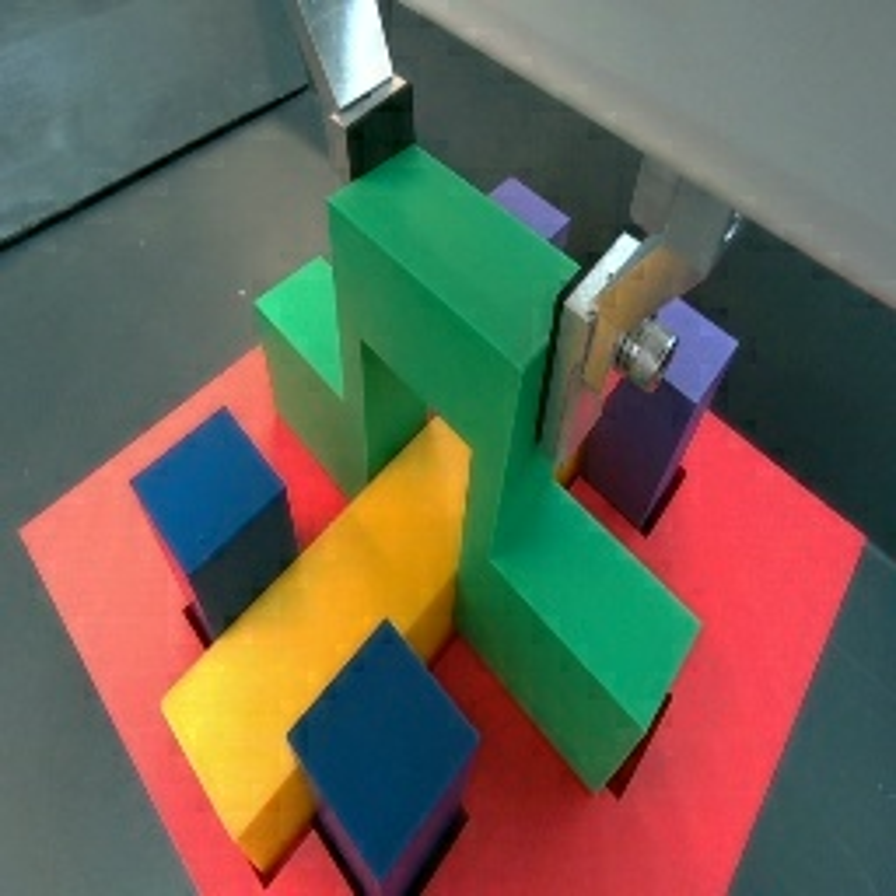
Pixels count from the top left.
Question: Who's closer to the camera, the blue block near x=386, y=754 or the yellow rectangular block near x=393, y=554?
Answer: the blue block

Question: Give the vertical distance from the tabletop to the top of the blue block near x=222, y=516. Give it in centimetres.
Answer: 10.8 cm

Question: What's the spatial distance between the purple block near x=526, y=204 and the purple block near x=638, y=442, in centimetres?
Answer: 8.0 cm

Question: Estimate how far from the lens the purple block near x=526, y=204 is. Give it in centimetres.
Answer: 21.0 cm

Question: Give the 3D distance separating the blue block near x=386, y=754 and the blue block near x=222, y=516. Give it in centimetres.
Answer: 6.2 cm

